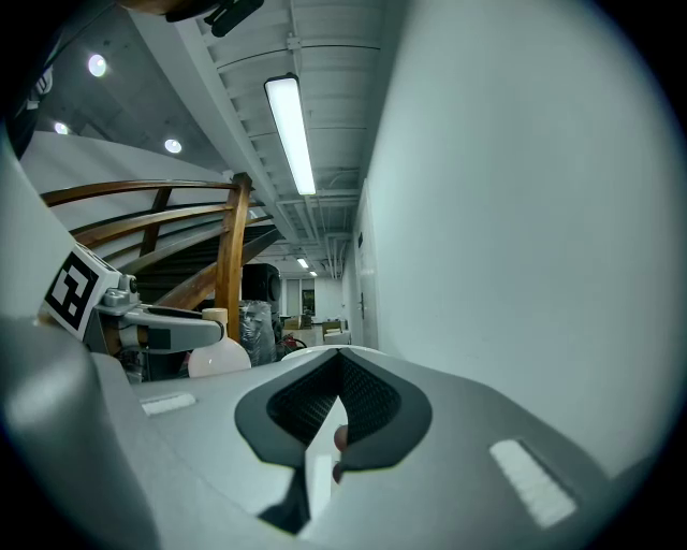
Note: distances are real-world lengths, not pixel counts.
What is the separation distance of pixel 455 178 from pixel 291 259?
357.2 centimetres

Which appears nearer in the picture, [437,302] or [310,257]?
[437,302]

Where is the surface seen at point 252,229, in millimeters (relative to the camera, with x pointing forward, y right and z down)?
(2798, -1719, -823)

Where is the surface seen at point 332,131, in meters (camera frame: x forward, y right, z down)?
(1.174, -0.096, -1.260)

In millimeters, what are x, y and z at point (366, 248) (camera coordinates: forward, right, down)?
(1566, 232, -234)

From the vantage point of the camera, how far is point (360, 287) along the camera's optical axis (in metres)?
2.10

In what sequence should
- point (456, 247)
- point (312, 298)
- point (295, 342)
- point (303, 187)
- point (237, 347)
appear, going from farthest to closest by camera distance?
point (312, 298) → point (295, 342) → point (303, 187) → point (456, 247) → point (237, 347)

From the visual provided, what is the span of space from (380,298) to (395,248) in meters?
0.44

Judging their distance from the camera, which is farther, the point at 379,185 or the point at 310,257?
the point at 310,257

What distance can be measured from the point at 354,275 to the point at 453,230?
2.28m

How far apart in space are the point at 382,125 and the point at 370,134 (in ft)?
1.14

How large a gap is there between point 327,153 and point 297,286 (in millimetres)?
3303

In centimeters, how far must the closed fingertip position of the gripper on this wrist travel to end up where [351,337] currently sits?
388.2

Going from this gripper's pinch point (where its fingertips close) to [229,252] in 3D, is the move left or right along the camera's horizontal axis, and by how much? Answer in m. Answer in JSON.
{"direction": "left", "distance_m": 0.917}

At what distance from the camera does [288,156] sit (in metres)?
1.09

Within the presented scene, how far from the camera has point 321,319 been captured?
400.6 centimetres

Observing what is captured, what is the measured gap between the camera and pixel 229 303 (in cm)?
109.0

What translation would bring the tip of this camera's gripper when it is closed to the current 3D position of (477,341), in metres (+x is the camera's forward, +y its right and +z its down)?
(0.189, 0.319, 0.106)

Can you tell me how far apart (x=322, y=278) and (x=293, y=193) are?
97.98 inches

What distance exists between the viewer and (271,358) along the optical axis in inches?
67.33

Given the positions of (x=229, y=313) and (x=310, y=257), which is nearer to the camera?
(x=229, y=313)

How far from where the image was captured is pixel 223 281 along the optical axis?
1110mm

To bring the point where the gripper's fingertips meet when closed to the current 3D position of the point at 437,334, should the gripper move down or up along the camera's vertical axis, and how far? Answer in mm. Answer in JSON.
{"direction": "down", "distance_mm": 148}

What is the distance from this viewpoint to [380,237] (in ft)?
3.47

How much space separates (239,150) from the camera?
3.386 ft

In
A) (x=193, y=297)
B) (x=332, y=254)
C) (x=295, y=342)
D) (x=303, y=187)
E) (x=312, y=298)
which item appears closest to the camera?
(x=193, y=297)

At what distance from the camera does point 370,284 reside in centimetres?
141.7
